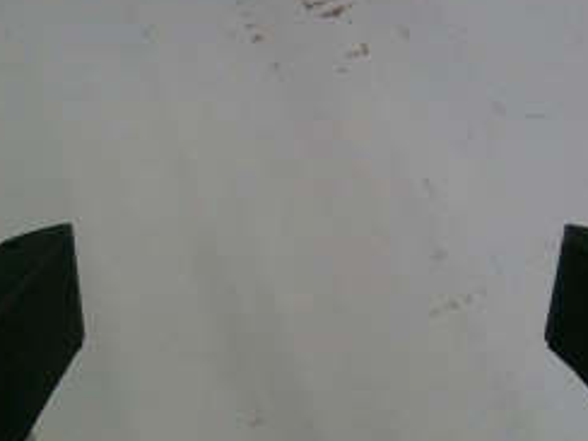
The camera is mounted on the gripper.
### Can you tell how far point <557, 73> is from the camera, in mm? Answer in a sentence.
The camera is separated from point <557, 73> by 335 millimetres.

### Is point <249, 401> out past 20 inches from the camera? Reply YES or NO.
NO

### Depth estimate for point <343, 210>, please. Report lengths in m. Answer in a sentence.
From where the picture was taken, point <343, 210> is about 0.290 metres away.

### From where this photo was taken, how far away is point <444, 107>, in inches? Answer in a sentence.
Point <444, 107> appears at a camera distance of 12.6 inches.

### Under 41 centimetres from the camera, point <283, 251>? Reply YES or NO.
YES

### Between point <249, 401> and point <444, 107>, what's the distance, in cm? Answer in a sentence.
Point <249, 401> and point <444, 107> sit about 20.3 centimetres from each other.

